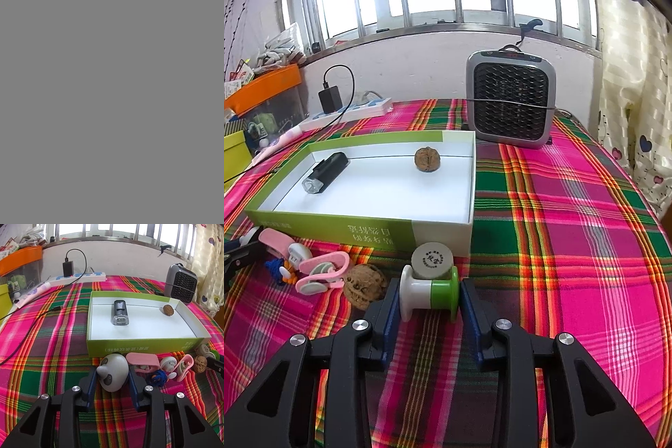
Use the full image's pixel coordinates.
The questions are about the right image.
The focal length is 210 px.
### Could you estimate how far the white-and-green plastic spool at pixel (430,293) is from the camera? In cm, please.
10.6

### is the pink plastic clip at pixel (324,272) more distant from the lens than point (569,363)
Yes

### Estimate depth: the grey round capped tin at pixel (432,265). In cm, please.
12.8

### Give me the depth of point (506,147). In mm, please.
263

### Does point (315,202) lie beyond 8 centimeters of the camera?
Yes

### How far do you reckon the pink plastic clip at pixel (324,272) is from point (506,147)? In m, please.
0.254

